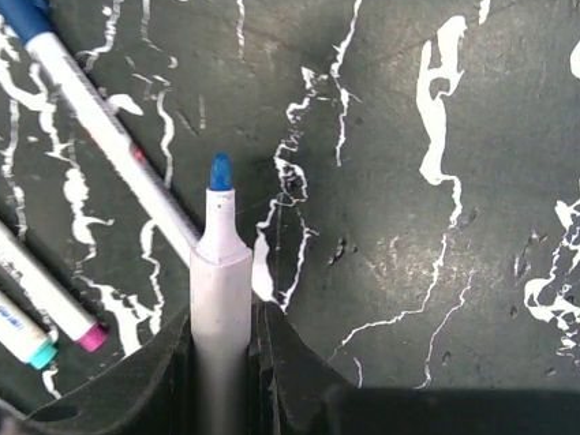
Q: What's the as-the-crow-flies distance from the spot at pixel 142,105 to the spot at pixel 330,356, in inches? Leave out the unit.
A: 5
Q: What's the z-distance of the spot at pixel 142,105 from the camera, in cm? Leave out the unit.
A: 18
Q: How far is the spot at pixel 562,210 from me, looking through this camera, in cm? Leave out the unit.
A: 19
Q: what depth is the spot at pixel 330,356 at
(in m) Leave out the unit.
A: 0.21
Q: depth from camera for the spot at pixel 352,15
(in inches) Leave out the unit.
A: 7
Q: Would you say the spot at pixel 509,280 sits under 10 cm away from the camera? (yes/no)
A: no
